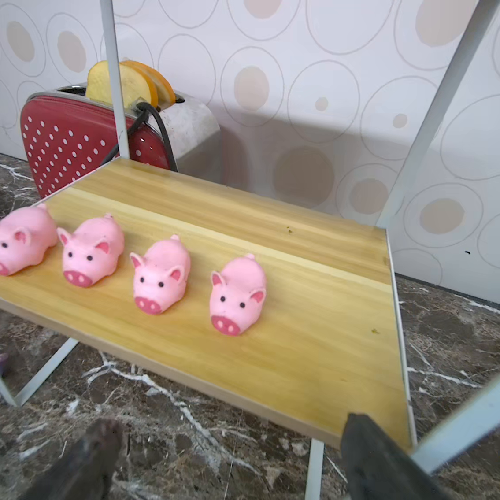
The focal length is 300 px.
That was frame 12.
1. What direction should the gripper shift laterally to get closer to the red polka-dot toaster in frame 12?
left
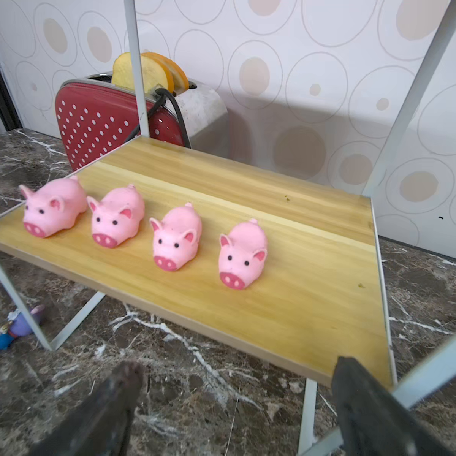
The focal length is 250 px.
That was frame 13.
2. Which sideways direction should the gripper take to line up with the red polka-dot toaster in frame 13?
left
